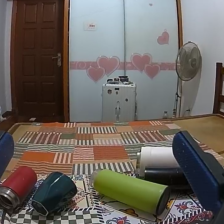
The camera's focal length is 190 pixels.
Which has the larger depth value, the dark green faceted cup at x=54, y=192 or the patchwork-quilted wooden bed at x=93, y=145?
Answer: The patchwork-quilted wooden bed
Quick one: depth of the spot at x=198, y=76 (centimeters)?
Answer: Approximately 209.6 centimeters
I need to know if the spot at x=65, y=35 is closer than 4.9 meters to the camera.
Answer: Yes
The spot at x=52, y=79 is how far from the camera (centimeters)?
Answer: Approximately 276.7 centimeters
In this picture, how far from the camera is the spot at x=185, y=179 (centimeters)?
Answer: Approximately 39.9 centimeters
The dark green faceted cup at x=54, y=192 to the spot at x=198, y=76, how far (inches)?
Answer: Approximately 85.5 inches
